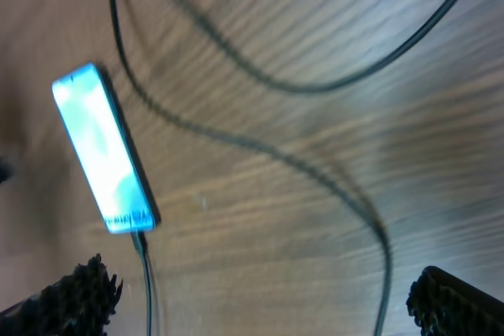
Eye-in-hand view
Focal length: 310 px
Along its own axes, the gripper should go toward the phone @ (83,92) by 17.2cm to the left and 1.9cm up.
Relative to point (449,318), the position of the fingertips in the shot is higher.
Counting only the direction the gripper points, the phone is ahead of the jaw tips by 20.8cm.
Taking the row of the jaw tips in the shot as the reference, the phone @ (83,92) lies above it.
